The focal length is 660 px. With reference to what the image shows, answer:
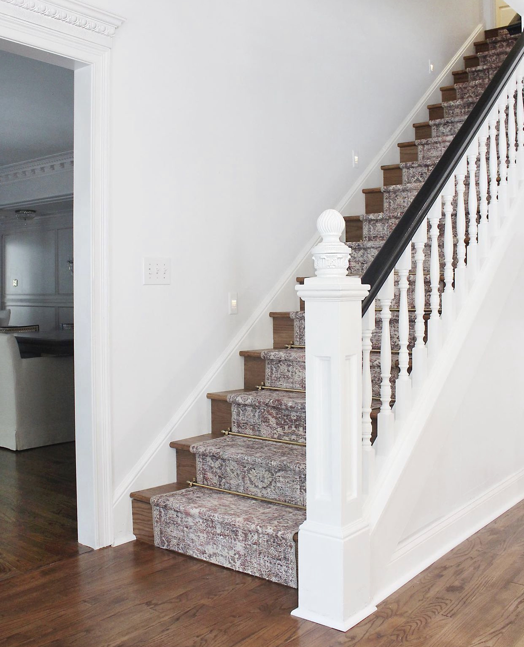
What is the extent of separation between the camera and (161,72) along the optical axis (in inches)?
116

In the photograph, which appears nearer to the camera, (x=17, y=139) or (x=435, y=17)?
(x=435, y=17)

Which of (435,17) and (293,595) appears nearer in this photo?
(293,595)

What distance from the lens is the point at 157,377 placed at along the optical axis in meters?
2.95

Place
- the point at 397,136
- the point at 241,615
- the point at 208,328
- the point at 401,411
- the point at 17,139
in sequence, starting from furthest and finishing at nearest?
the point at 17,139, the point at 397,136, the point at 208,328, the point at 401,411, the point at 241,615

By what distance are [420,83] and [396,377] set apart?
3.07 meters

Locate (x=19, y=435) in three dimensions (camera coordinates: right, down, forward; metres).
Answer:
(-1.67, 0.77, 4.51)

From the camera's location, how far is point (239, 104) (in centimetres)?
336

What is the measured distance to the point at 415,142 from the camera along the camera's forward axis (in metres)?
4.60

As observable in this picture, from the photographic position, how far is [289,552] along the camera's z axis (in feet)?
7.52

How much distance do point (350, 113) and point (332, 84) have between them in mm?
267

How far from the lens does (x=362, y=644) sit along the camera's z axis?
1951 millimetres

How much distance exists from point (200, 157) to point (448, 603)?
217 cm

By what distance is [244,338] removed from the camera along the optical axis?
340 cm

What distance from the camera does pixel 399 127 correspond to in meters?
4.80

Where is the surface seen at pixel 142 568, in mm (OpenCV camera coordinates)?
(-457, 936, 2502)

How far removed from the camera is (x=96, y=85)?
105 inches

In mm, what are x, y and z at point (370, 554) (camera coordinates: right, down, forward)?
(367, 783, 2223)

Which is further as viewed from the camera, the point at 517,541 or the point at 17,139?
the point at 17,139

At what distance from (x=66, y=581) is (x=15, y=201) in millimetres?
6262

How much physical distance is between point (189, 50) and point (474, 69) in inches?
123

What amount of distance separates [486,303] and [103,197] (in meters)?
1.72

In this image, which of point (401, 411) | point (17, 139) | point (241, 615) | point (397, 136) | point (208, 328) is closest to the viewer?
point (241, 615)
